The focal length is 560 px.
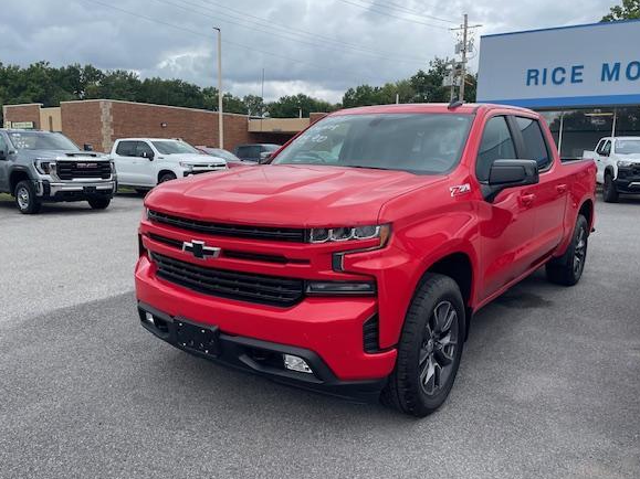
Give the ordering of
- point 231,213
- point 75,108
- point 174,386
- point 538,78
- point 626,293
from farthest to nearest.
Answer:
point 75,108
point 538,78
point 626,293
point 174,386
point 231,213

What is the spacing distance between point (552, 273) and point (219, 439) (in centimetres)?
451

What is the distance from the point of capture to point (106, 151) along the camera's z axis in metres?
34.2

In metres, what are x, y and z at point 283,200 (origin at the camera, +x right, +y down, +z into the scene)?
(-0.19, -0.20, 2.89)

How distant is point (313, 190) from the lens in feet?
10.0

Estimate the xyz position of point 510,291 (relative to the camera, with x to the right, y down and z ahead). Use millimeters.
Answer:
(2066, 571, 6054)

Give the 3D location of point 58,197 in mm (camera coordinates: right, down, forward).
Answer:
(-5681, -922, 12233)

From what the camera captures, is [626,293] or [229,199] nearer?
[229,199]

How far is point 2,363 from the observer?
4013 millimetres

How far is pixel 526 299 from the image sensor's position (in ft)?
18.8

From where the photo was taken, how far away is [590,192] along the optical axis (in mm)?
6349

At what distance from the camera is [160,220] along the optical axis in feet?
11.1

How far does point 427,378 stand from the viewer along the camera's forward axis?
323 cm

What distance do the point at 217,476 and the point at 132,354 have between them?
5.77 feet

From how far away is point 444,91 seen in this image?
67.1 m

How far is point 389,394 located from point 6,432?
2.10m

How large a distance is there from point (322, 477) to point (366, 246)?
1.13 metres

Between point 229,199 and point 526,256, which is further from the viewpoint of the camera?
point 526,256

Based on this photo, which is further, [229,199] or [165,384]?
[165,384]

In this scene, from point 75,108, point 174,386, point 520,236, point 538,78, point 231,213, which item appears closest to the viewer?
point 231,213

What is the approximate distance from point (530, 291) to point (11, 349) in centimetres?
496

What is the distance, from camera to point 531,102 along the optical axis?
23.8 metres

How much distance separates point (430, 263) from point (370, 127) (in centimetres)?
166
